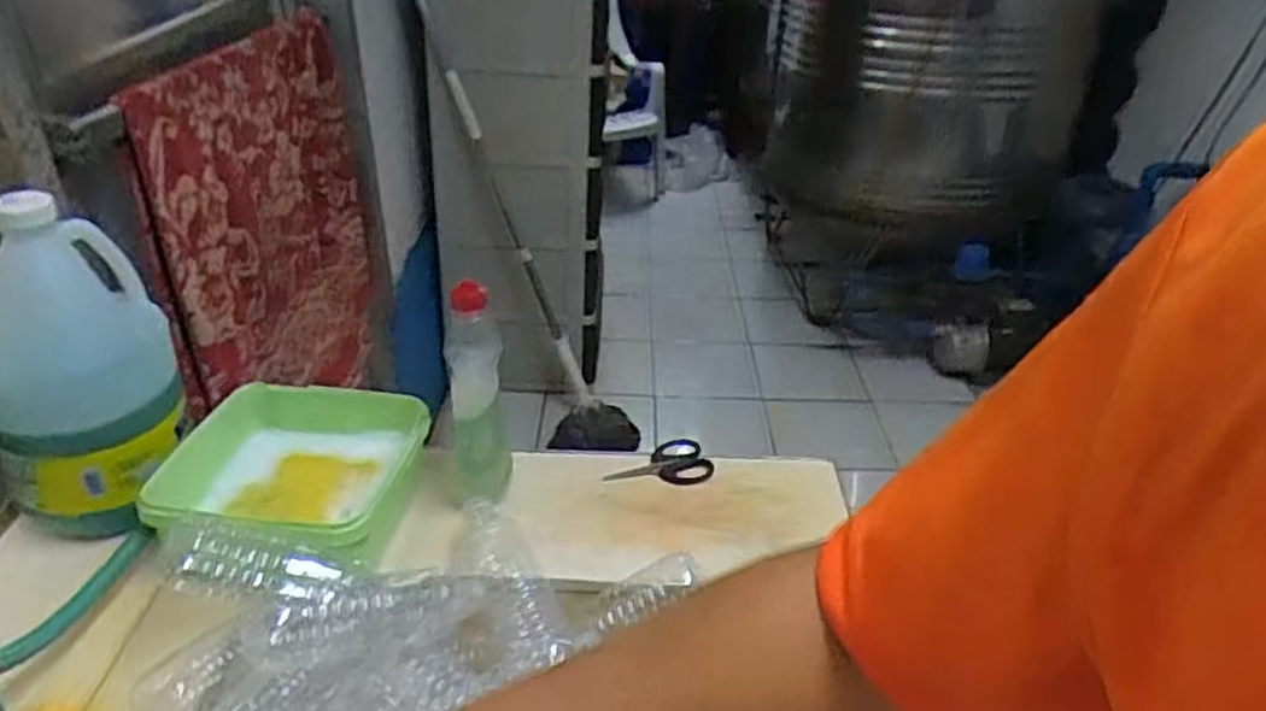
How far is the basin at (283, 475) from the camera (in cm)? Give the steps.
Edge pixels: (169, 454), (412, 492)
Actual span across the view ≈ 21.9 cm
Apparent span = √((412 − 169)² + (492 − 454)²) = 246 px
Focal length ≈ 860 px
Depth = focal length × actual span / apparent span = 860 × 21.9 / 246 = 76.6 cm
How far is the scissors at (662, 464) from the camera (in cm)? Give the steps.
Edge pixels: (604, 476), (711, 476)
Actual span across the view ≈ 10.8 cm
Apparent span = 711 − 604 = 107 px
Depth = focal length × actual span / apparent span = 860 × 10.8 / 107 = 86.8 cm
